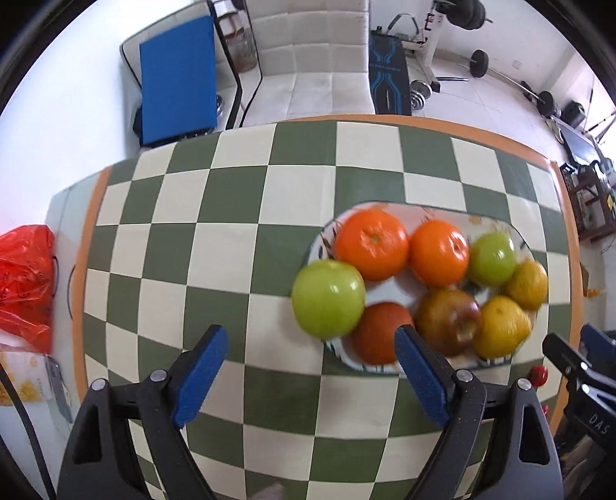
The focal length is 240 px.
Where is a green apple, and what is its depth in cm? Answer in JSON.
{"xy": [328, 294], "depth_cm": 15.7}
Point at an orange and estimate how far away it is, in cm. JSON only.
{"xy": [373, 240], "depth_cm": 17.9}
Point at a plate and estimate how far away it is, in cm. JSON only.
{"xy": [403, 289], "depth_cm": 21.8}
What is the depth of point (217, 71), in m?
0.62
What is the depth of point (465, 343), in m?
0.15
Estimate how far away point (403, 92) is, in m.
0.96
